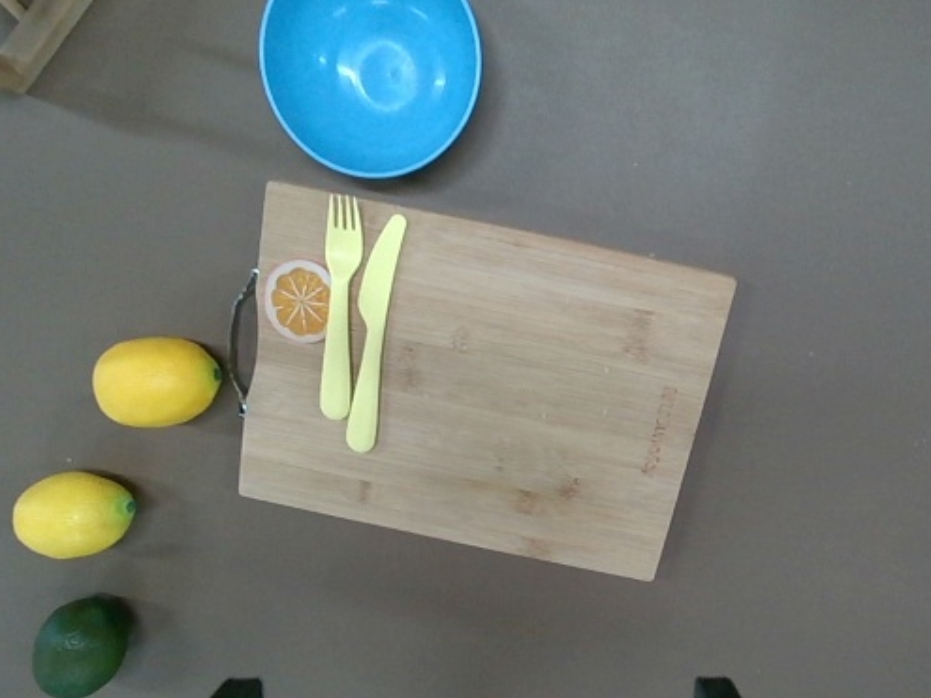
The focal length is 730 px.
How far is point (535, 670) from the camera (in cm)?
60.3
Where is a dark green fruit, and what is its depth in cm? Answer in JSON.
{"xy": [81, 646], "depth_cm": 55.6}
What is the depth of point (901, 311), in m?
0.511
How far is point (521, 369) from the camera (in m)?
0.525
